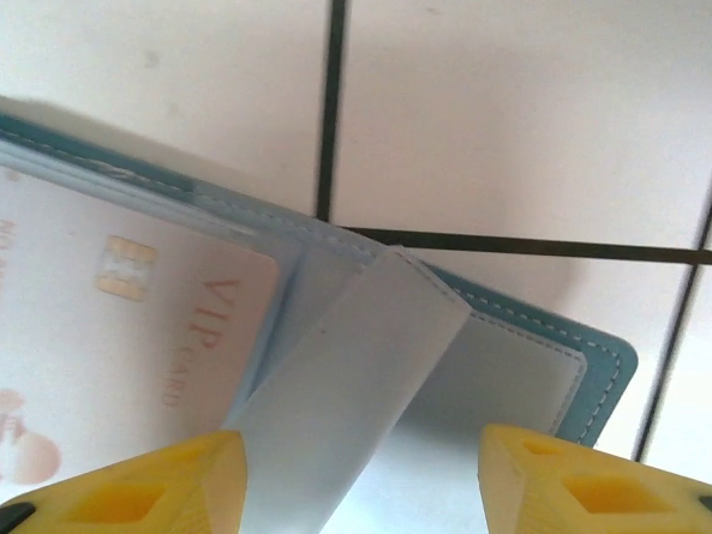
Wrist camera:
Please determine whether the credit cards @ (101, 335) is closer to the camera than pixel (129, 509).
No.
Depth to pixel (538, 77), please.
106 millimetres.
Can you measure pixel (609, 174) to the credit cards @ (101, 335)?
121 millimetres.
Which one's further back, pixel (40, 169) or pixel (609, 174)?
Pixel (609, 174).
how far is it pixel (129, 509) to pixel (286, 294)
47 millimetres.
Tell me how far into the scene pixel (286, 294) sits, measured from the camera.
99 millimetres.
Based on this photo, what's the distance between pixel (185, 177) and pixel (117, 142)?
15 millimetres.
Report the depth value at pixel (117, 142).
95 millimetres.
